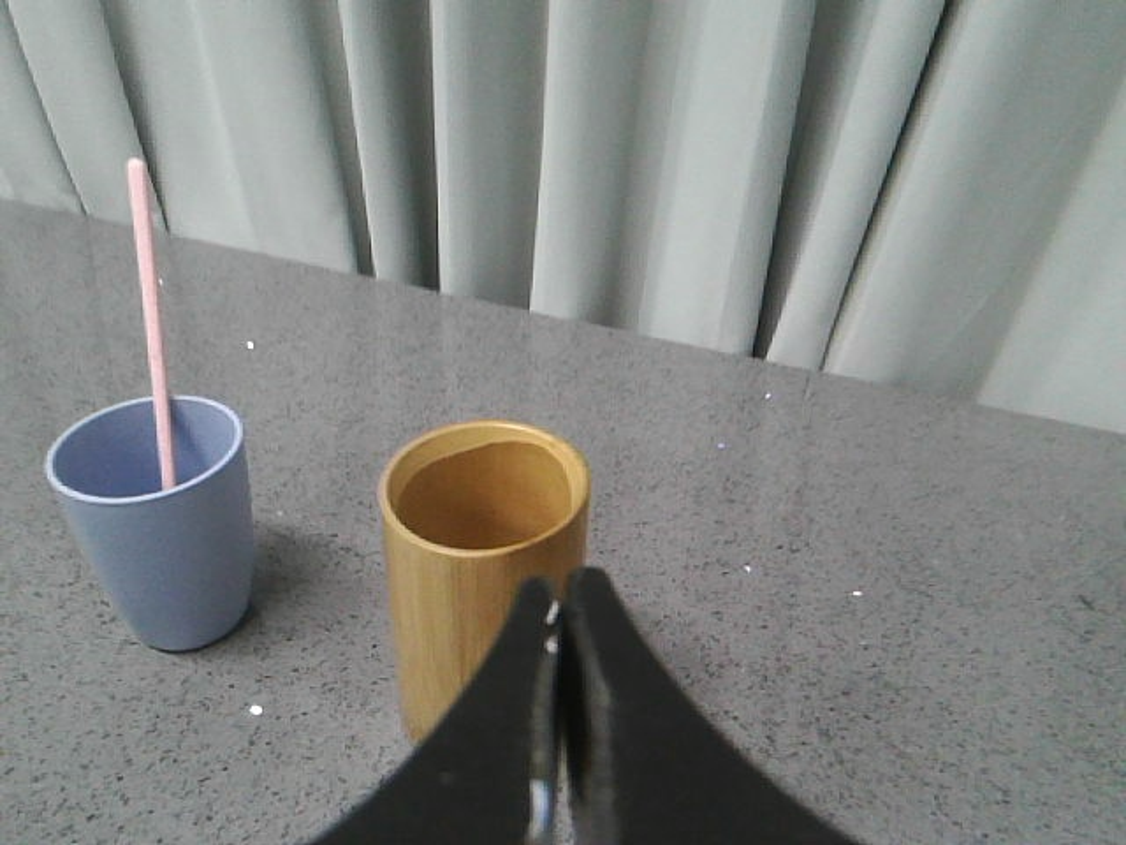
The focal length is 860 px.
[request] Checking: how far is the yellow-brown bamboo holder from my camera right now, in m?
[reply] 0.377 m.
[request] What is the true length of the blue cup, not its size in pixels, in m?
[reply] 0.119 m.
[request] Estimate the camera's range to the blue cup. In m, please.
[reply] 0.369 m.
